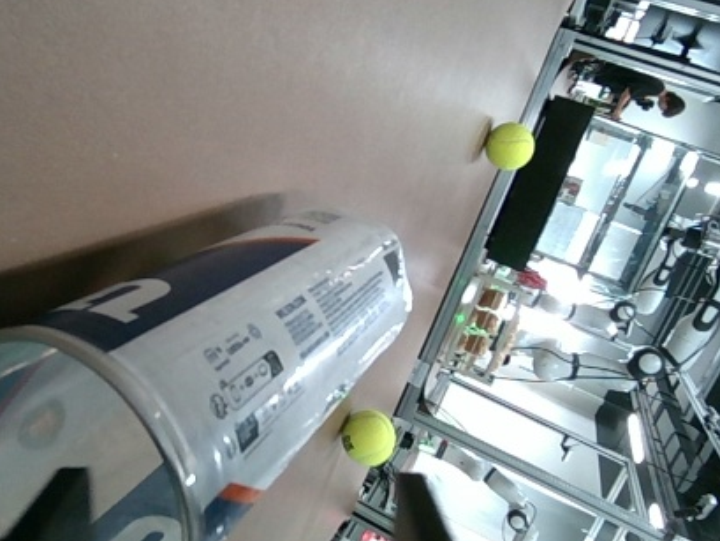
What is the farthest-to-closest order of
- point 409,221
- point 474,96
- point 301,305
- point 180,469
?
point 474,96, point 409,221, point 301,305, point 180,469

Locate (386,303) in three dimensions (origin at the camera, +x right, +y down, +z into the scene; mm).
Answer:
(10, 13, 277)

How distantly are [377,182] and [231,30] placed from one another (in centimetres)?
27.5

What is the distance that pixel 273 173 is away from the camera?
297mm

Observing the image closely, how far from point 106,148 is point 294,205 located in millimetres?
167

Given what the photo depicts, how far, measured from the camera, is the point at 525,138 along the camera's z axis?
38.79 inches

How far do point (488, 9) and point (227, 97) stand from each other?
17.40 inches

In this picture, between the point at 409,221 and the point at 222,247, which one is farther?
the point at 409,221

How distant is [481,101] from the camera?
79.4cm

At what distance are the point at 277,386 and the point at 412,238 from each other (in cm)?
57.7

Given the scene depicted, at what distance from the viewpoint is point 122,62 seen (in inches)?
6.65

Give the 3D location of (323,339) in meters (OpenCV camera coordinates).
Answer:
(-0.012, 0.021, 0.213)

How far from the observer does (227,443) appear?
153mm

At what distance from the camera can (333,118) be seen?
0.341m

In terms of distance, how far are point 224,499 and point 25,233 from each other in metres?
0.080

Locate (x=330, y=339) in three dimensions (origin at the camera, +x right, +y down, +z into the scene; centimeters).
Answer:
(-1.0, 2.2, 21.7)

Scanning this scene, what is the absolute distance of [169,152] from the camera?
0.683 feet

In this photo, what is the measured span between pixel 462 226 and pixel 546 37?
355 mm

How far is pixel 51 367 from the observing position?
17.9 cm

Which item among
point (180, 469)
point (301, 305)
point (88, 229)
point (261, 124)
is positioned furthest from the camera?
point (261, 124)

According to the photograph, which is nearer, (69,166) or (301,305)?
(69,166)

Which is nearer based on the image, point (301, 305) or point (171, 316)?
point (171, 316)

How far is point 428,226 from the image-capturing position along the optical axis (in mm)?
812
